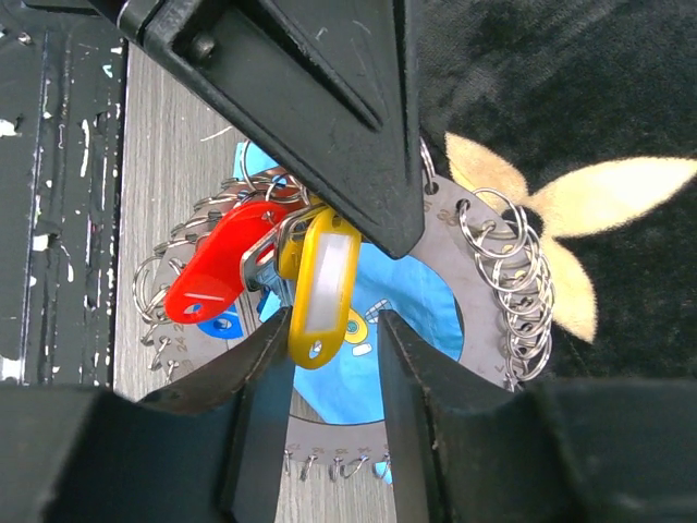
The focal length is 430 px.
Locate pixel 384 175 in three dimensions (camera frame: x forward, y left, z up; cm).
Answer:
(11.5, -1.1, 2.4)

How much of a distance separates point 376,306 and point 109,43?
32.4 cm

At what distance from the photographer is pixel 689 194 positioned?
196 millimetres

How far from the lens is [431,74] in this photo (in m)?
0.27

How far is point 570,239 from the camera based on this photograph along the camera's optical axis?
23.1 centimetres

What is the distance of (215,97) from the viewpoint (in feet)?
0.30

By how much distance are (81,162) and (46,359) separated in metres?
0.16

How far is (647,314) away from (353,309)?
18.8 cm

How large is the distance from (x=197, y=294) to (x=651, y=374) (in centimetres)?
22.7

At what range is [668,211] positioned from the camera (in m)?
0.20

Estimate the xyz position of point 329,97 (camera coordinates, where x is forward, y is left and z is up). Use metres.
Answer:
(0.105, 0.003, 0.042)

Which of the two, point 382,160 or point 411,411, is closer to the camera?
point 411,411

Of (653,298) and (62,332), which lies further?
(62,332)

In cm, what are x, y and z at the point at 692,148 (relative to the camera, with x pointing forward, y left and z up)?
(19.5, -16.1, 5.4)

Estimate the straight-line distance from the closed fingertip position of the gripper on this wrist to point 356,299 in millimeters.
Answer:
184

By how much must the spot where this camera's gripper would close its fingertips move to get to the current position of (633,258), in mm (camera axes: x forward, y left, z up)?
(63, -148, 22)

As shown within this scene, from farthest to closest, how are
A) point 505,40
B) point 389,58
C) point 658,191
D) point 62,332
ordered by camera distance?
1. point 62,332
2. point 505,40
3. point 658,191
4. point 389,58

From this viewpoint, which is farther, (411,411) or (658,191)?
(658,191)

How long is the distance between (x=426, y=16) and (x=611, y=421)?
28.4 cm

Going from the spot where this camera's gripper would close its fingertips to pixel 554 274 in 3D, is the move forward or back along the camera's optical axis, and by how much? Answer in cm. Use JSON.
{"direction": "forward", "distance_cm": 9.3}

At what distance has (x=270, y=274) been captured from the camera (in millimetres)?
127

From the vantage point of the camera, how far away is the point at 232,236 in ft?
0.38

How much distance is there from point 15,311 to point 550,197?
37.5 cm

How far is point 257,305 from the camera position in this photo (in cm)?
13.7

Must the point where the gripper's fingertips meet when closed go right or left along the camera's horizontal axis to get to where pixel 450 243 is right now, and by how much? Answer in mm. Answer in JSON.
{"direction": "right", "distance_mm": 35}

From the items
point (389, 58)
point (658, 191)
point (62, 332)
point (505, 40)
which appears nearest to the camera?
point (389, 58)

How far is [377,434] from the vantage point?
17.0cm
